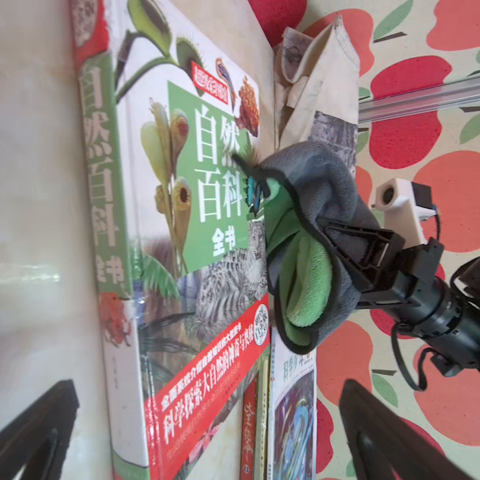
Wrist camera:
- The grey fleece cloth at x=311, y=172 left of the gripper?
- no
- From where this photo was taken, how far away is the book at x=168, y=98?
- 0.150 m
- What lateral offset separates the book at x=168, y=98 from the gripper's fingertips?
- 0.022 m left
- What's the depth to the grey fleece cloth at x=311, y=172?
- 0.249 m
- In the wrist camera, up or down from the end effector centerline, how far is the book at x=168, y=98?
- 0.085 m up
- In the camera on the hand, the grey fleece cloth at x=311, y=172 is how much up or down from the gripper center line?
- 0.026 m up
